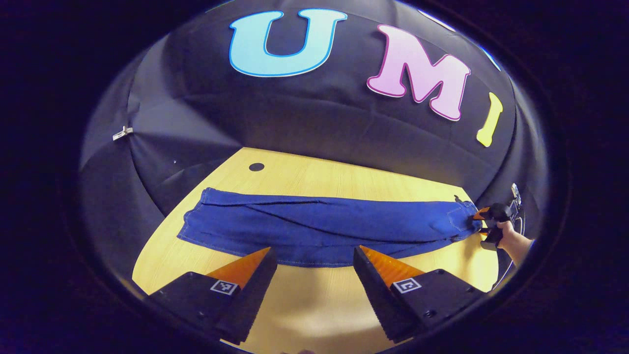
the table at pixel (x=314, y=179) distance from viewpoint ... 520 millimetres
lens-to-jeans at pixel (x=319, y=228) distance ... 334 millimetres
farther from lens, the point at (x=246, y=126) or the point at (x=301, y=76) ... the point at (x=246, y=126)
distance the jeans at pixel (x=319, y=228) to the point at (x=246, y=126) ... 476 millimetres
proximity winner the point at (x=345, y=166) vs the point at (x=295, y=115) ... the point at (x=295, y=115)
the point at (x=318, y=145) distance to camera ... 558 millimetres
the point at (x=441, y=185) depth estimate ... 592 millimetres
